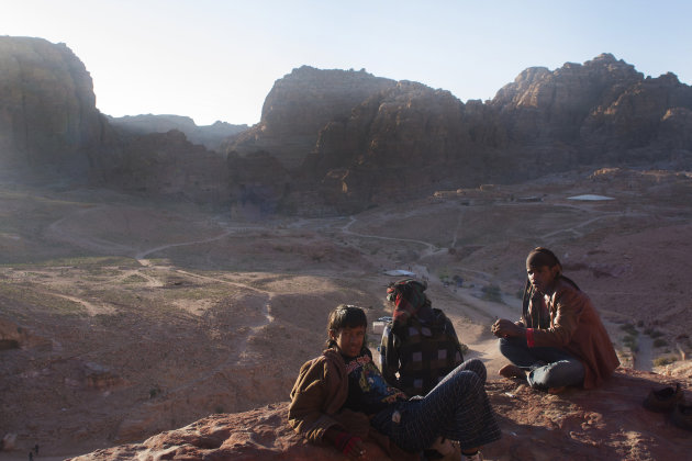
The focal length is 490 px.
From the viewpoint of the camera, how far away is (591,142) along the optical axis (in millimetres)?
61156

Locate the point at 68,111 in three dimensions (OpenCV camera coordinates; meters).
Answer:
(-30.37, -13.05, 53.94)

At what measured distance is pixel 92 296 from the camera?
11.9 meters

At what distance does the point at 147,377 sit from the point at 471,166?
53.8 m

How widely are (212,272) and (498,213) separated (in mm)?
23414

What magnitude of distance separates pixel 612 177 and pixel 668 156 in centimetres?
1618

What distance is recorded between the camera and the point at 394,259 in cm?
2841

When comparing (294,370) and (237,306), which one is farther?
(237,306)

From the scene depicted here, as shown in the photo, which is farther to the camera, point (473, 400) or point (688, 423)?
point (688, 423)

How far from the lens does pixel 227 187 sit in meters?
54.5

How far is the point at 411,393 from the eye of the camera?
4148 millimetres

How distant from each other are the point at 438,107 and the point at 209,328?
53.4 m

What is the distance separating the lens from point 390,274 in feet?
75.5

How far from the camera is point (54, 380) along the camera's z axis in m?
7.59

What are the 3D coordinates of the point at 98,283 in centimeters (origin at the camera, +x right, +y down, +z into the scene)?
(-715, 154, 1422)

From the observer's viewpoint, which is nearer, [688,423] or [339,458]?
[339,458]

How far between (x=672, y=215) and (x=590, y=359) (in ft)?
105

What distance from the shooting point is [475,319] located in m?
15.4

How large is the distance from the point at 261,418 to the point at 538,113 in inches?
2777

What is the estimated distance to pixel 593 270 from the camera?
19156 mm

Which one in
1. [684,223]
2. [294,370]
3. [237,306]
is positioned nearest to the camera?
[294,370]

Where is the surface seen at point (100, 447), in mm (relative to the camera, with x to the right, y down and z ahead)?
(-3282, 2900, 6586)

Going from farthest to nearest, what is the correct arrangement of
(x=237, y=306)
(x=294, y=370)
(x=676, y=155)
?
(x=676, y=155), (x=237, y=306), (x=294, y=370)
